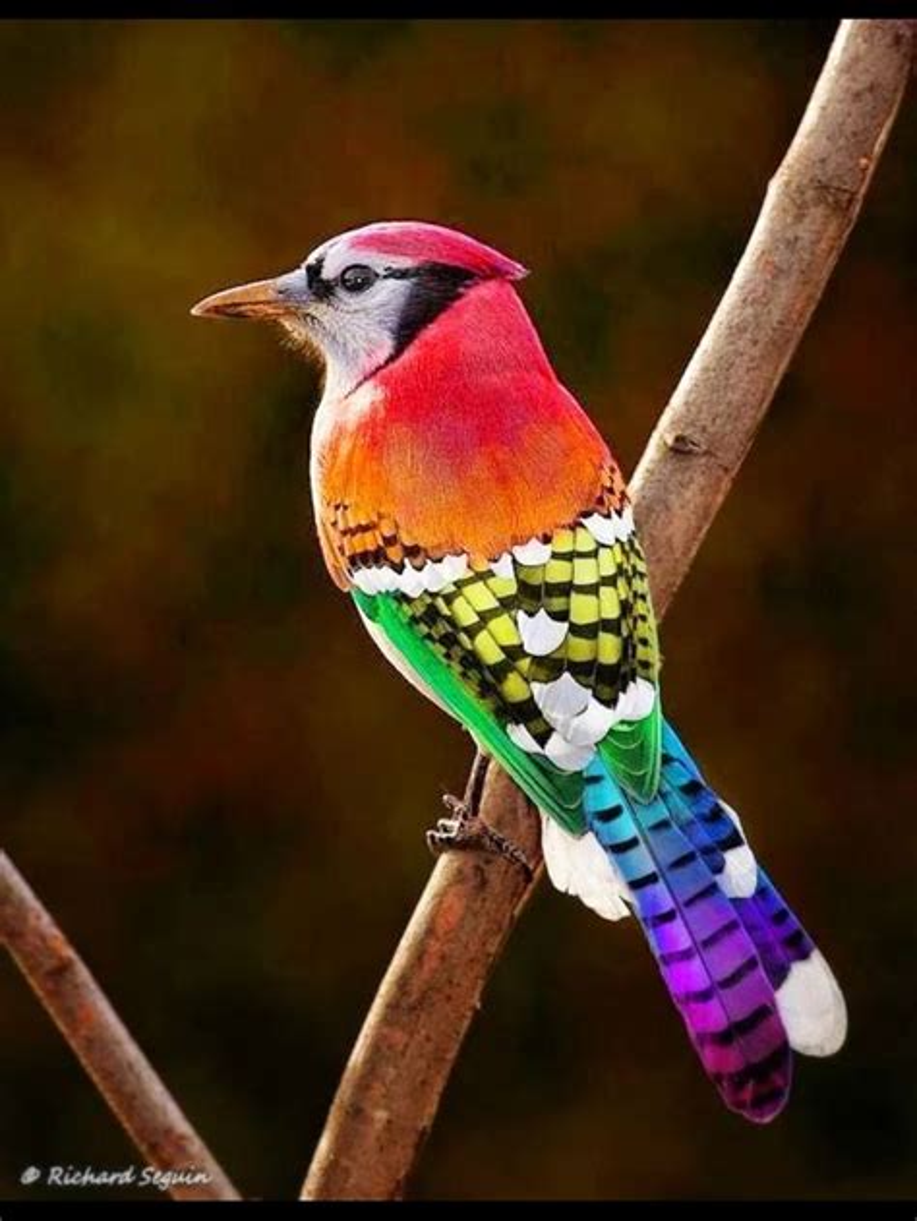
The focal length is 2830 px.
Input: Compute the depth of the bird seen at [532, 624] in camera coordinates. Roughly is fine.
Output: 65 cm.
